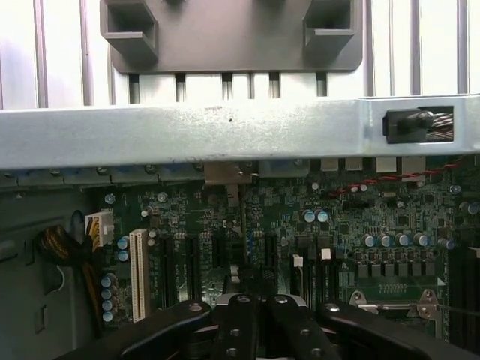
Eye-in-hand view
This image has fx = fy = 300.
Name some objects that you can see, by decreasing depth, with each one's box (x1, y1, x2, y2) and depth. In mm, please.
1. green computer motherboard: [93, 158, 480, 340]; 222 mm
2. gray plastic bracket: [100, 0, 364, 74]; 207 mm
3. black cable bundle: [35, 225, 103, 337]; 166 mm

